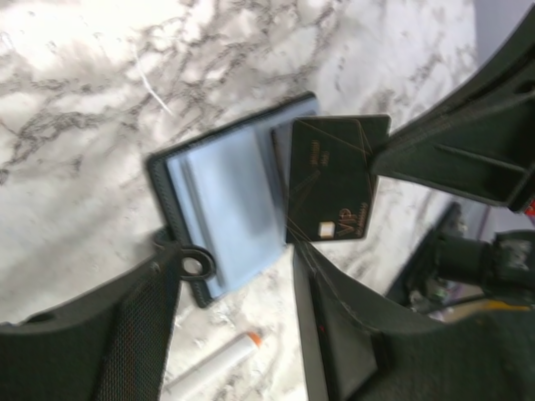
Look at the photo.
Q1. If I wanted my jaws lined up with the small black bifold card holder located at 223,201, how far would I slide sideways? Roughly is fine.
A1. 1 cm left, approximately.

